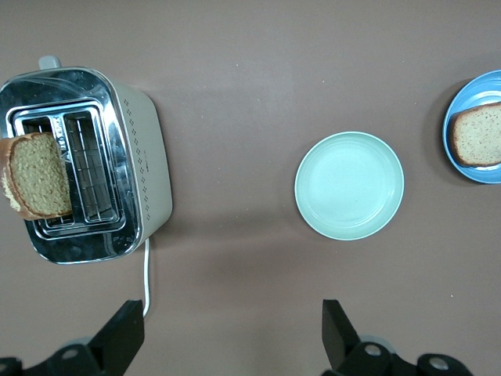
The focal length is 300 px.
In the picture, is the blue plate at (348, 188) further left or further right than the bread at (35, 187)?
right
Which direction, right or left, would a robot push the blue plate at (348, 188) to get it to the toaster at (102, 121)?
left
If the gripper picked up the toaster at (102, 121), would it bring it closer to the camera or farther from the camera to place it at the blue plate at (348, 188)?
farther
To get to the toaster at (102, 121), does the bread at (35, 187) need to travel up or down in the frame?
up
versus the bread at (35, 187), is the blue plate at (348, 188) farther or closer in camera depth?
farther
For reaching the blue plate at (348, 188), does the toaster at (102, 121) go up or down in the picture?
down
